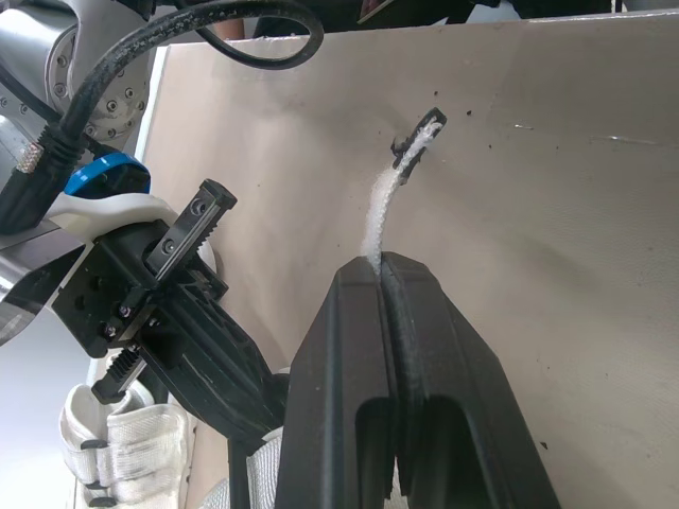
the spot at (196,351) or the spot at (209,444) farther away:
the spot at (209,444)
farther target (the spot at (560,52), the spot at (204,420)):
the spot at (204,420)
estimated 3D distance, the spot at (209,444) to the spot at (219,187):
6.9 inches
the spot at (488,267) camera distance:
4.5 inches
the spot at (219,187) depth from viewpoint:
6.4 inches
